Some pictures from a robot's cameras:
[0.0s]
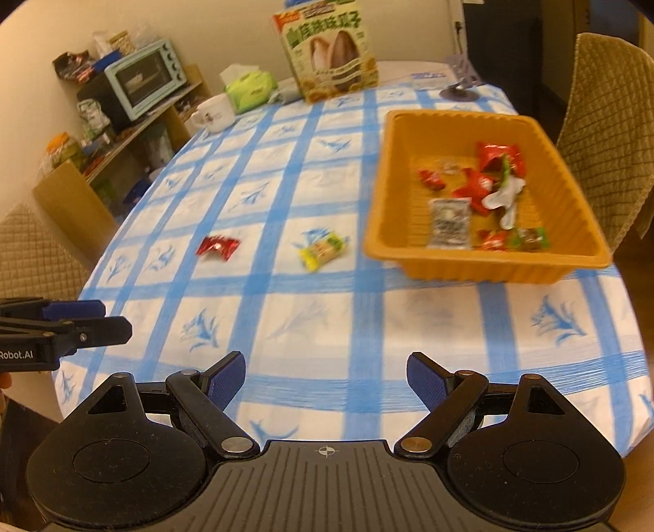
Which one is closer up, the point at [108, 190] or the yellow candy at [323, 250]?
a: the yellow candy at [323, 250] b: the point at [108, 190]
a: the yellow candy at [323, 250]
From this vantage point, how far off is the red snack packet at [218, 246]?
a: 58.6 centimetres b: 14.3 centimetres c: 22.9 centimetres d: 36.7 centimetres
d: 36.7 centimetres
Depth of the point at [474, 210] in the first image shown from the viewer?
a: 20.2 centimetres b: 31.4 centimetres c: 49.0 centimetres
b: 31.4 centimetres
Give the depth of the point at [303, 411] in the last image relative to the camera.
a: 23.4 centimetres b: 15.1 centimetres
a: 23.4 centimetres
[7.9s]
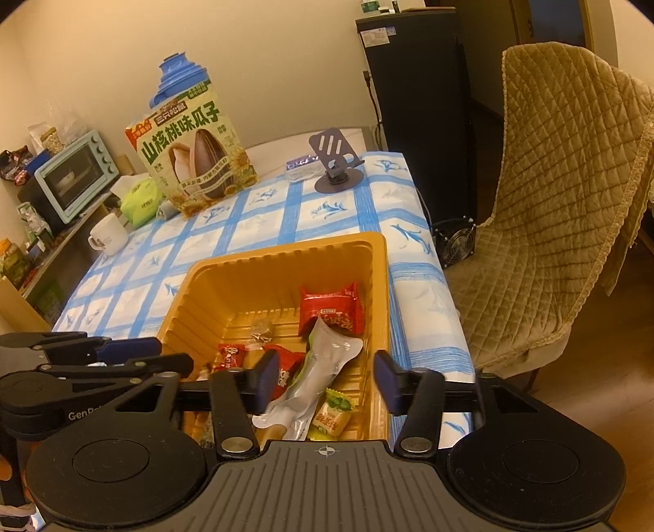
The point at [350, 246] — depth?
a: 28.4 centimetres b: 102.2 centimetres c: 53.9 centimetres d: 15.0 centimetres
a: 28.4 centimetres
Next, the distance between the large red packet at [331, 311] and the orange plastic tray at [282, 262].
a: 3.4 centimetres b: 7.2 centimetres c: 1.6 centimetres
b: 7.2 centimetres
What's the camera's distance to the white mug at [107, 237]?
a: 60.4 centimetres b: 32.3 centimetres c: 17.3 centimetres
a: 60.4 centimetres
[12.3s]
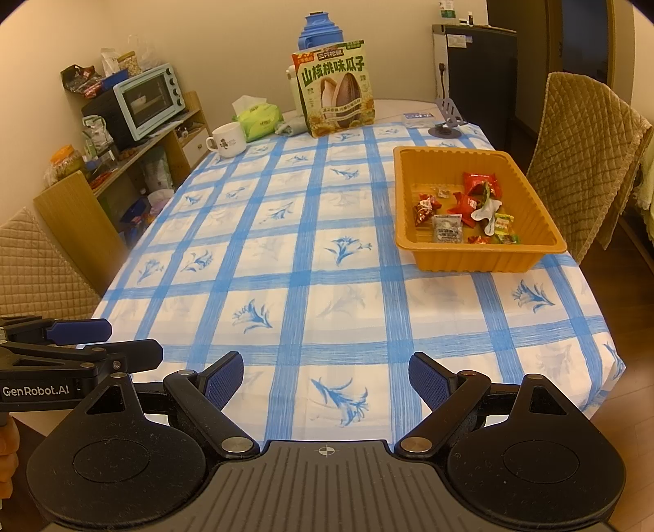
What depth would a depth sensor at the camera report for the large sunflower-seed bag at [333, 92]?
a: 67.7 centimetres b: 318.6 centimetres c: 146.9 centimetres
a: 67.7 centimetres
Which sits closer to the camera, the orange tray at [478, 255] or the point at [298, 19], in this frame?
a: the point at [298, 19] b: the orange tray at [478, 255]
b: the orange tray at [478, 255]
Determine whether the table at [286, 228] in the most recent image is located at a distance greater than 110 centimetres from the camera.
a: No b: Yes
a: No
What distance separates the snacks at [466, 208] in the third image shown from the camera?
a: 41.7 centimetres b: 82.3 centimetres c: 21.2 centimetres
a: 41.7 centimetres
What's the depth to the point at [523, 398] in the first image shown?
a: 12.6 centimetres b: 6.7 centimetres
b: 6.7 centimetres
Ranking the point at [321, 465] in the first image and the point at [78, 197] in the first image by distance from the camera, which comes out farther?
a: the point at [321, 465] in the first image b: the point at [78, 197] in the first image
b: the point at [78, 197] in the first image
